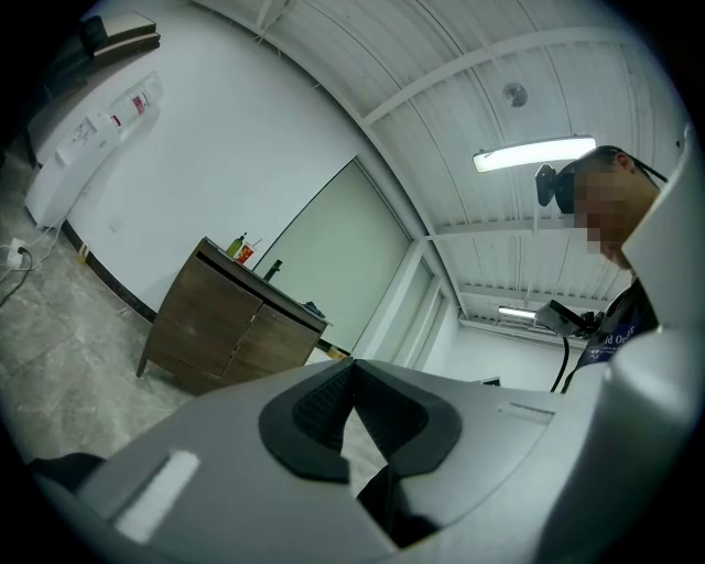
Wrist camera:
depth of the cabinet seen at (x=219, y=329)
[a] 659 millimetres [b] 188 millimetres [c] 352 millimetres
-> a
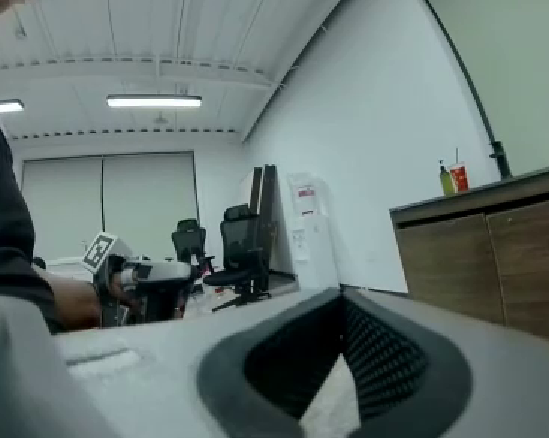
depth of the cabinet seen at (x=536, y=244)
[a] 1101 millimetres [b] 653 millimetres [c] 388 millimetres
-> c
